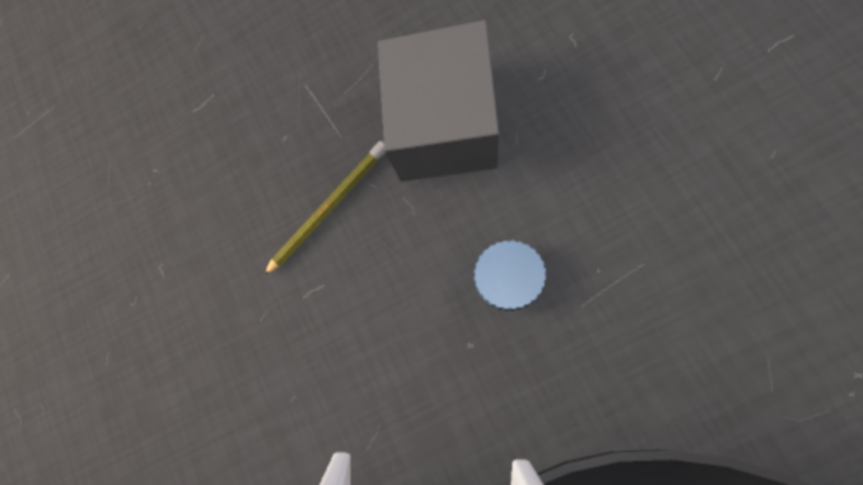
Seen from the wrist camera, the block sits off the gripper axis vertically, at 6 inches up.
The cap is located 4 inches from the end effector's fingertips.
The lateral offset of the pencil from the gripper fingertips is 2 inches left.
